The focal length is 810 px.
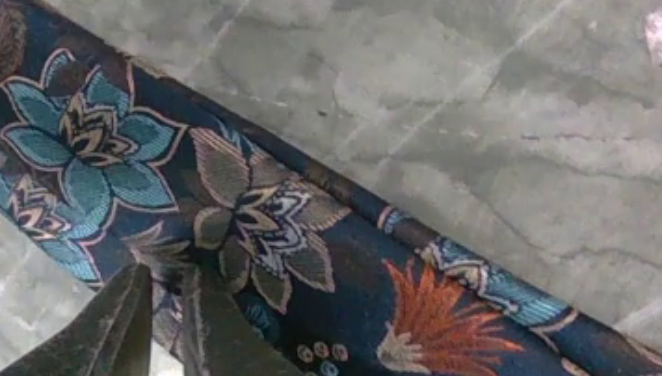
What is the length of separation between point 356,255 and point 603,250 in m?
0.04

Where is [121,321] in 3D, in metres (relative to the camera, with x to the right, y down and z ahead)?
(-0.029, 0.018, 0.109)

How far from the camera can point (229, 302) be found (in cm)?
12.0

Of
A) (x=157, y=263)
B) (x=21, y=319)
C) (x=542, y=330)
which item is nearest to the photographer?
(x=542, y=330)

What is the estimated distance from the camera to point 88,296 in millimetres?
169

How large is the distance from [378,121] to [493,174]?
0.02 metres

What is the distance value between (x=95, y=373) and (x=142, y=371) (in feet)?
0.14

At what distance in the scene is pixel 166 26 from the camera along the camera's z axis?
0.474 ft

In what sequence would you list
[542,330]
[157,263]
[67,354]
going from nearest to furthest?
[67,354], [542,330], [157,263]

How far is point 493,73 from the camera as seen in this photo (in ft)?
0.40

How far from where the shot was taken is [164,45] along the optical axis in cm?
14.5

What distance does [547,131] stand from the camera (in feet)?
0.40

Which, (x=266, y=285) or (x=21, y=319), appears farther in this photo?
(x=21, y=319)

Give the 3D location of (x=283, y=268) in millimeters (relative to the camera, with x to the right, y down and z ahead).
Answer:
(-8, 13, 133)

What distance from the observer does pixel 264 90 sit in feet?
0.46

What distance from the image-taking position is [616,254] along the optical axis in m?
0.12

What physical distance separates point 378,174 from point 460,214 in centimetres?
1.4

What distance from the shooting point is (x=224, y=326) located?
10.8cm

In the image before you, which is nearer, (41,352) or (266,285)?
(41,352)

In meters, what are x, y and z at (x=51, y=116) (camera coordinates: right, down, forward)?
(-0.053, -0.014, 0.147)

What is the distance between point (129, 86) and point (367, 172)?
0.05 meters

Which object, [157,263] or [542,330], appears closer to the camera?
[542,330]
